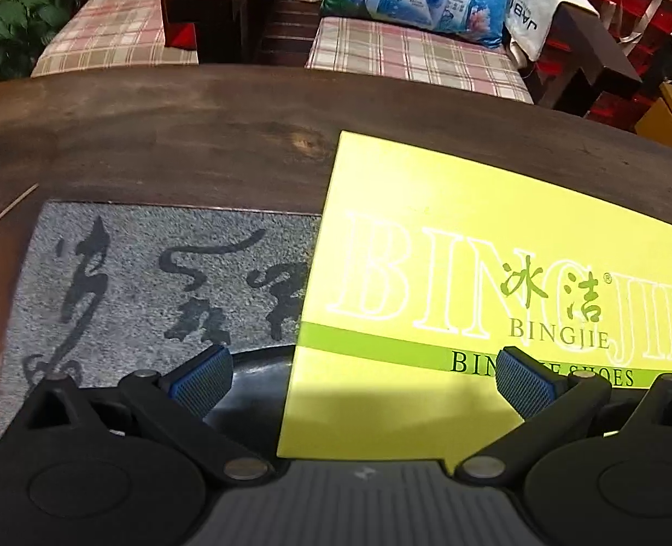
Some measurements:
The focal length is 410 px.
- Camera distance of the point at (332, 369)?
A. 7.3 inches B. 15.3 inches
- A.
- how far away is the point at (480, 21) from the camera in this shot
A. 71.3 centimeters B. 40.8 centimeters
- A.
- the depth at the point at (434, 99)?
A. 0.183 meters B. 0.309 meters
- B.
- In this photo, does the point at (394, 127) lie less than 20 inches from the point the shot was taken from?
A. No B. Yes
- B.
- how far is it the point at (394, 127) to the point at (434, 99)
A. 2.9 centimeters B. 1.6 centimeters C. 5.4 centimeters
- C.
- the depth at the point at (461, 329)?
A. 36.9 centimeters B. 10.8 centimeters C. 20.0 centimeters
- C.
